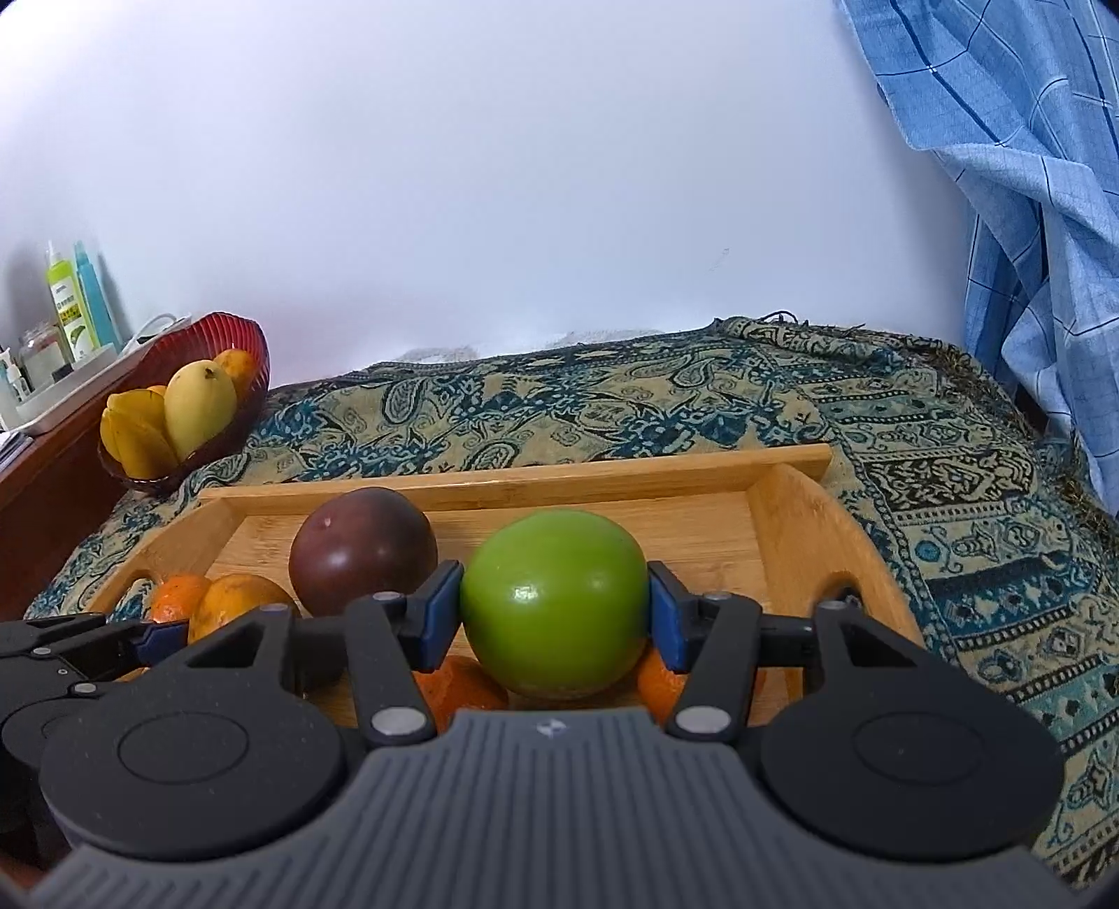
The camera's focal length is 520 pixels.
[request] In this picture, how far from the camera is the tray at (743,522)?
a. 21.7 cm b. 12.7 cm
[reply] a
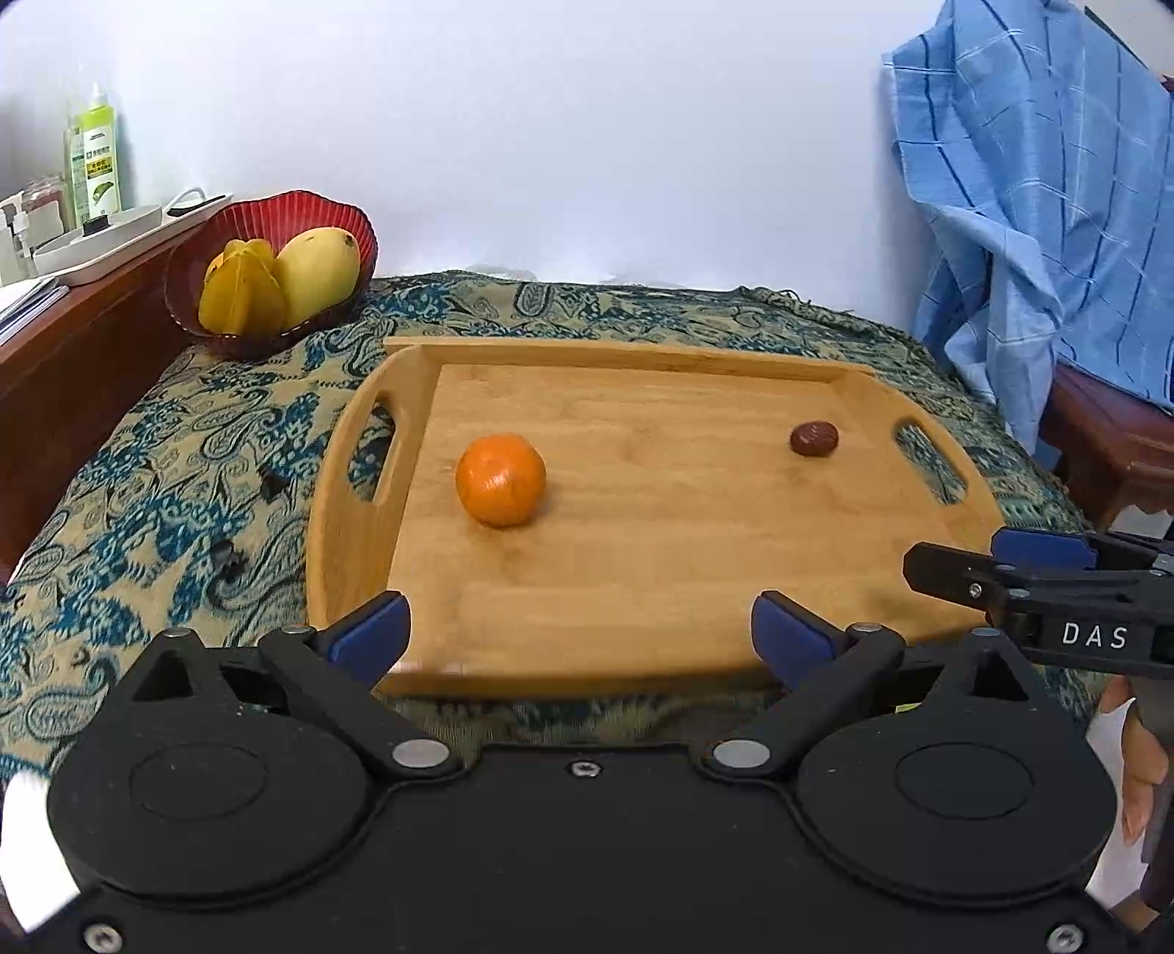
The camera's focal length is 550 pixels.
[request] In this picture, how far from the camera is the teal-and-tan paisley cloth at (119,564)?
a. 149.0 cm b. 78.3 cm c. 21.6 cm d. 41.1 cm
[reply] c
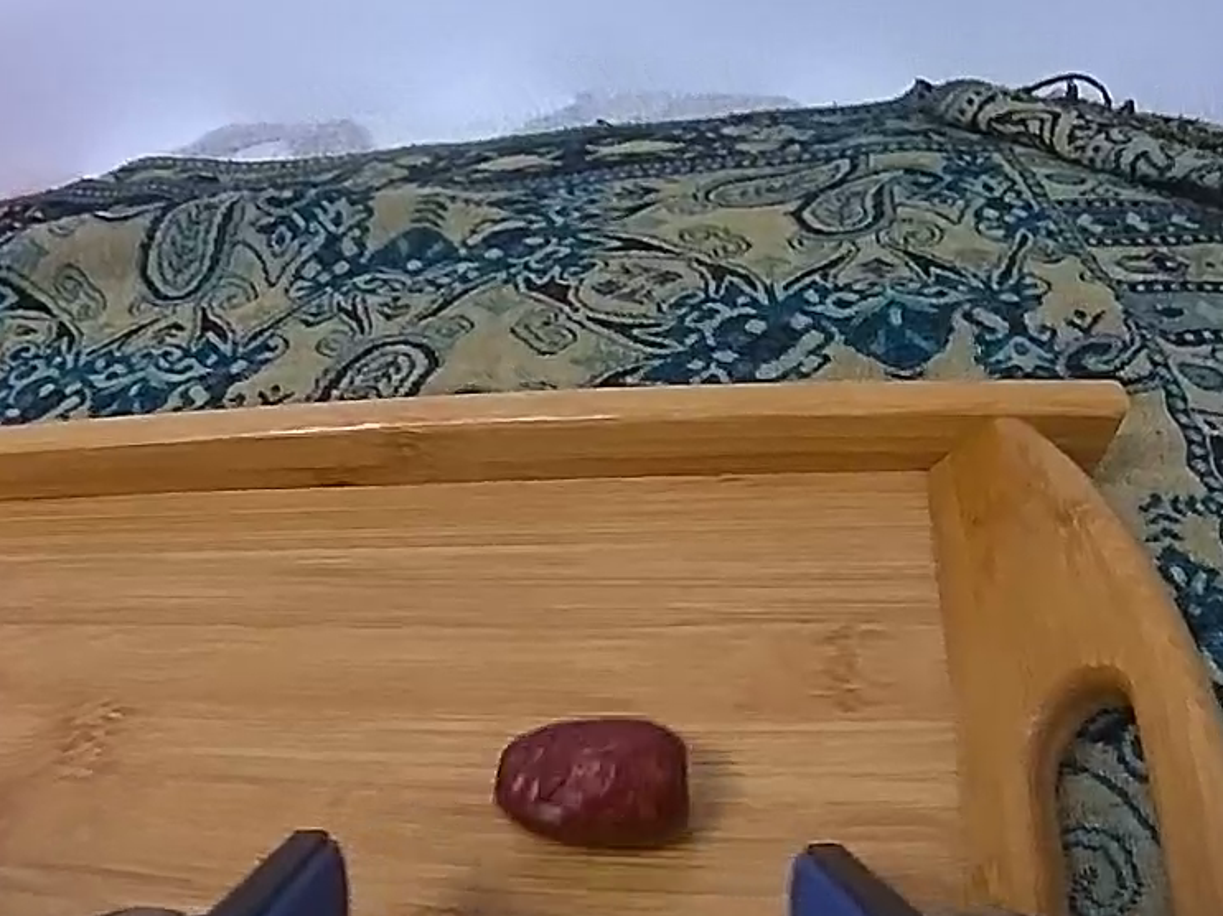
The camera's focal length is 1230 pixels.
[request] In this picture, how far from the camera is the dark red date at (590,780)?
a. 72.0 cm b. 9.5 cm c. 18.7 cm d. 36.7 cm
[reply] c
